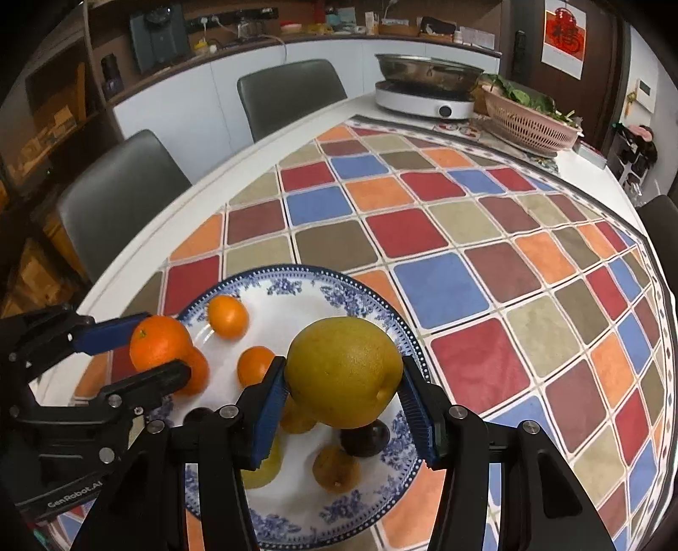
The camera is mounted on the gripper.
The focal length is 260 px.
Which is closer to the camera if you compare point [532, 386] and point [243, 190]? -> point [532, 386]
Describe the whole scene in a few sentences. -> A table with a multicolored checkered covering fills most of the view, with a patterned plate of assorted fruit near the front and black gripper jaws holding a yellow-green fruit and an orange one. At the far end of the table are a metal pan on a white cooker and a basket of leafy greens. Dark chairs stand beside the table, with shelves, a counter and a dark door with a red and white hanging behind.
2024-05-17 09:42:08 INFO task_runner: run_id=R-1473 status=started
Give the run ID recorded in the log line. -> The run ID is R-1473.
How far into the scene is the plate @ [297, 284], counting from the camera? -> 21.3 cm
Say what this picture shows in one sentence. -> A black gripper holds a round yellow-green fruit above a blue-and-white plate of fruit on a table with a colorful checkered covering.
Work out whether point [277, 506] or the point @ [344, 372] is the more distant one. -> point [277, 506]
